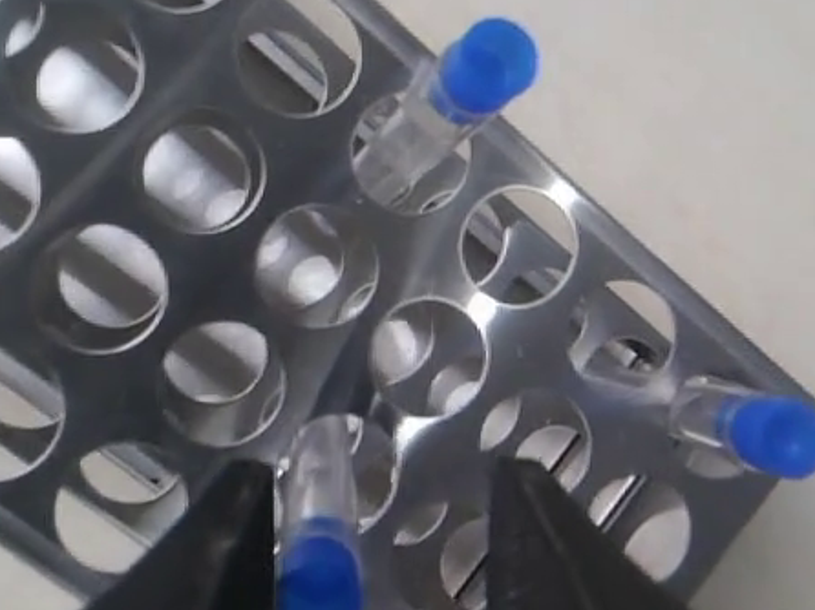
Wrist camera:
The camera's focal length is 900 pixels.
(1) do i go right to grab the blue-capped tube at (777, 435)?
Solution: Yes.
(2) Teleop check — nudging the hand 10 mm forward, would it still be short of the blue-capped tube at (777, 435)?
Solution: Yes.
